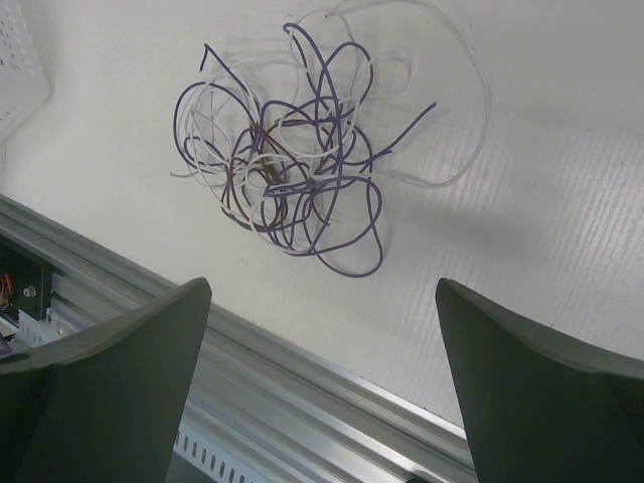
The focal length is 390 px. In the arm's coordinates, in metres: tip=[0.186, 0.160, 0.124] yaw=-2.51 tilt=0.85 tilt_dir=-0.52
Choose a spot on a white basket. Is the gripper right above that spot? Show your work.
White basket: pixel (23, 83)
Spot straight below the gripper: (398, 253)
Gap right in the image ≈ -0.339 m
Gap up in the image ≈ 0.140 m
Image right, in the arm's axes = (cos(yaw), sin(yaw)) = (cos(-2.51), sin(-2.51)) = (-0.807, -0.590)
Image up, in the arm's axes = (-sin(yaw), cos(yaw)) = (0.590, -0.807)
Move = gap right × image right + gap up × image up = -0.339 × (-0.807, -0.590) + 0.140 × (0.590, -0.807) = (0.356, 0.087) m
Goal = tip + move = (0.186, 0.160) + (0.356, 0.087) = (0.542, 0.247) m
Distance to move = √(0.356² + 0.087²) = 0.366 m
Lined up (within 0.02 m)? 0.366 ≥ 0.02, so no
